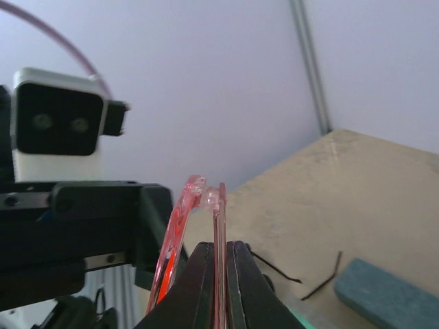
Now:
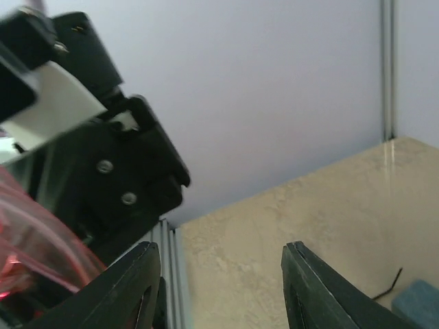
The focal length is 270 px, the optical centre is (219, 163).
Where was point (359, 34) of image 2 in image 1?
[279, 39]
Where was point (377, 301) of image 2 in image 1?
[323, 288]
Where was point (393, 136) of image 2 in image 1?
[329, 130]
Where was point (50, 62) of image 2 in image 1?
moved
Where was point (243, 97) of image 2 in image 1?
[178, 110]
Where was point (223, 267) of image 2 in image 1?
hidden
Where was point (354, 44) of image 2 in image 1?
[277, 48]
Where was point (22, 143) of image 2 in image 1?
moved
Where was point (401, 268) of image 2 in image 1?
[340, 251]
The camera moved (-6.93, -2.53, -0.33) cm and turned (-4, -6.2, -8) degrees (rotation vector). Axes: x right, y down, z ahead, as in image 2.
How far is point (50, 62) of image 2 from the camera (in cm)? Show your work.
Match in image 1: it moved, so can't triangulate
Depth by eye ≈ 12.7 cm
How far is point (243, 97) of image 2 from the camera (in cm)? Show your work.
Match in image 1: (178, 110)
Lens distortion: small
Without the rotation = (178, 110) rotated by (4, 6.2, 8) degrees = (216, 88)
Parallax in x = 216 - 243 = -27 px
Pixels from centre = 216 - 219 = -3 px
Depth = (focal length * move right - pixels from centre * move ahead) / parallax = (270 * (-6.93) - (-3) * (-0.33)) / (-27) = (-1871.1 - 0.99) / (-27) = -1872.09 / (-27) = 69.3 cm
